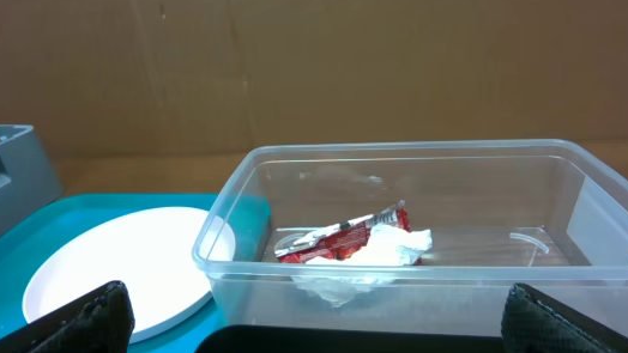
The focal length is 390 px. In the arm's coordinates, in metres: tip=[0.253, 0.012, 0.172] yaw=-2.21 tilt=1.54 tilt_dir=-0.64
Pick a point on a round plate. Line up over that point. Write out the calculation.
Round plate: at (133, 251)
Going straight down, the gripper lands: below the picture
Gap right in the picture ≈ -0.208 m
Gap up in the picture ≈ 0.254 m
Picture right, in the arm's axes = (cos(yaw), sin(yaw)) = (cos(-2.21), sin(-2.21)) = (-0.597, -0.803)
Picture up, in the arm's axes = (-sin(yaw), cos(yaw)) = (0.803, -0.597)
Move = gap right · picture right + gap up · picture up = -0.208 · (-0.597, -0.803) + 0.254 · (0.803, -0.597) = (0.328, 0.015) m
Target = tip + move = (0.253, 0.012) + (0.328, 0.015) = (0.581, 0.027) m
Distance to move = √(0.328² + 0.015²) = 0.328 m
Already lined up (within 0.02 m)? 0.328 ≥ 0.02, so no
